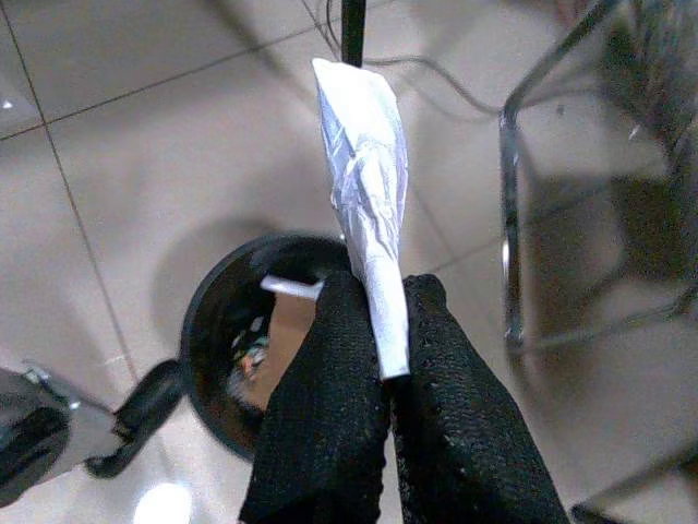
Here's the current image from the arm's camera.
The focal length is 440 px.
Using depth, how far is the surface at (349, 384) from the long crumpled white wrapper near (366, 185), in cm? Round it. Somewhere around 4 centimeters.
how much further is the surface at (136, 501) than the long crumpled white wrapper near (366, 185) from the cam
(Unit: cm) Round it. By about 53 centimeters.
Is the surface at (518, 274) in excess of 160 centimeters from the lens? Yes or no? no
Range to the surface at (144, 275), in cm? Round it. It's about 73 centimeters away.
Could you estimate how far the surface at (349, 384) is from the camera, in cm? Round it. Roughly 6 centimeters from the viewpoint.
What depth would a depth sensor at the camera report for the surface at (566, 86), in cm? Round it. Its depth is about 86 centimeters.
